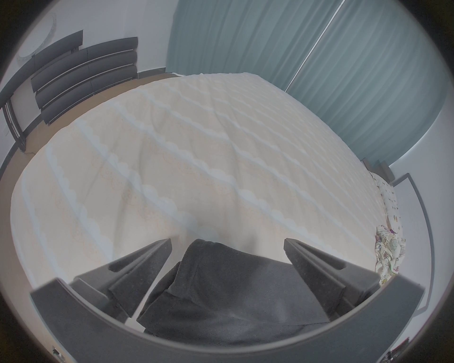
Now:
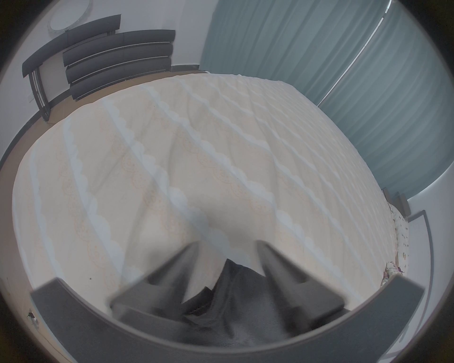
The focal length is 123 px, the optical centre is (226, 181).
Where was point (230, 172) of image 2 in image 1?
[193, 164]
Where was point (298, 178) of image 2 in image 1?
[260, 159]
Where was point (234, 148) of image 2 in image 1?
[195, 143]
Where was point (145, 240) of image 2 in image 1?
[127, 230]
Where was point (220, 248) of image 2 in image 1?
[190, 227]
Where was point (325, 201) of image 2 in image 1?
[291, 177]
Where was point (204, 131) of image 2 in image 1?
[168, 133]
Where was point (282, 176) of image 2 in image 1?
[242, 160]
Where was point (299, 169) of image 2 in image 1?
[261, 151]
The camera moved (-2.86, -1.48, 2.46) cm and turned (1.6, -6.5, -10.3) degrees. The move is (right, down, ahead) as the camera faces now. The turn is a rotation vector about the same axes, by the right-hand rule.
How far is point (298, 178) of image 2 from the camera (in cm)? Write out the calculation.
Match in image 1: (260, 159)
Lens distortion: too large to triangulate
Depth by eye: about 18.9 cm
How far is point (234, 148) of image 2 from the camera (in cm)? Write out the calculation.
Match in image 1: (195, 143)
Lens distortion: small
Without the rotation = (195, 143) rotated by (-1.6, 6.5, 10.3) degrees = (216, 144)
Parallax in x = 216 - 234 = -18 px
Pixels from centre = 216 - 226 = -10 px
Depth = (focal length * move right - pixels from centre * move ahead) / parallax = (123 * (-2.86) - (-10) * 2.46) / (-18) = (-351.78 - (-24.6)) / (-18) = -327.18 / (-18) = 18.2 cm
